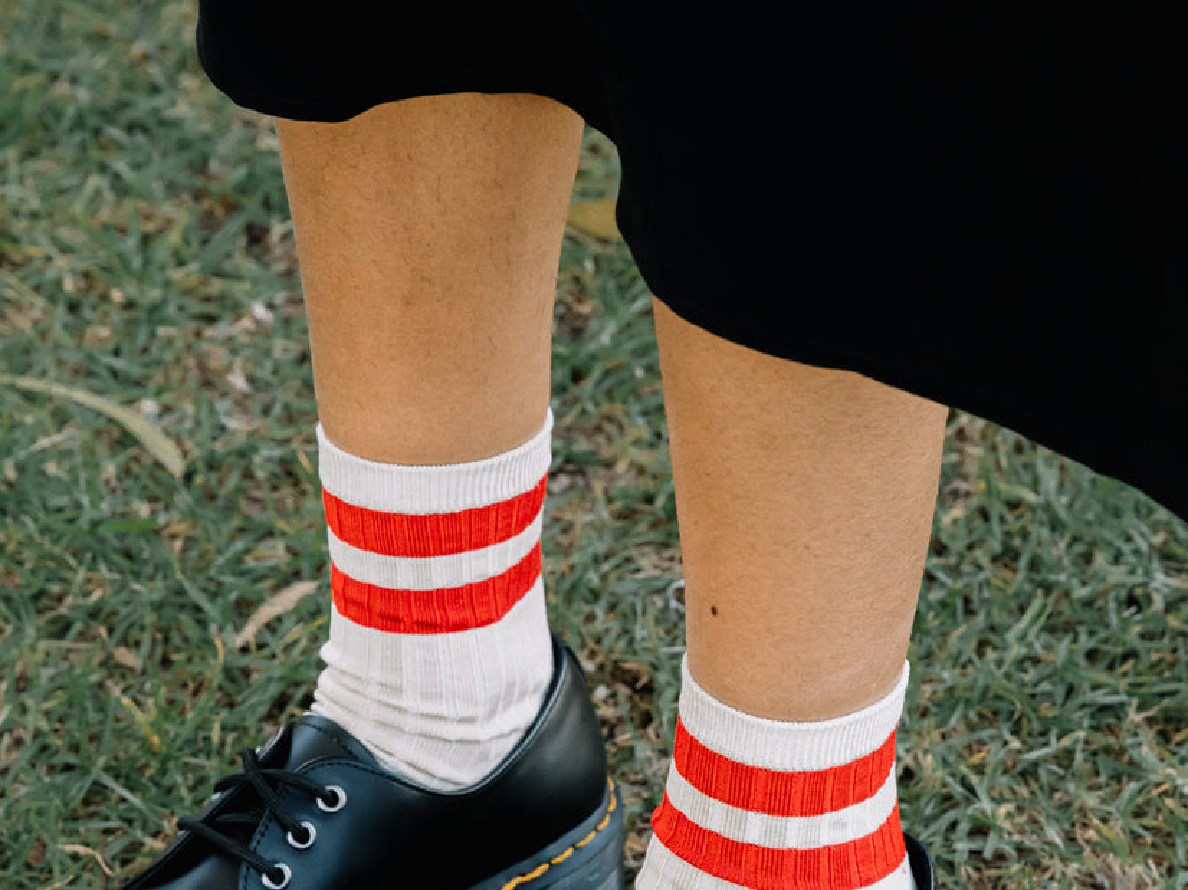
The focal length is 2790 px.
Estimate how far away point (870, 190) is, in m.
0.66
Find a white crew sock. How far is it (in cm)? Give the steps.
Location: (437, 607)
Edges: (433, 784), (442, 469)
Span in the image = √((442 - 433)² + (784 - 469)²) = 315 px
True span ≈ 10.2 cm
Distance = focal length · true span / span in the image = 2790 · 10.2 / 315 = 90.3 cm
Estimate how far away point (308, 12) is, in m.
0.79
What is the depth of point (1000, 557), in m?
1.18
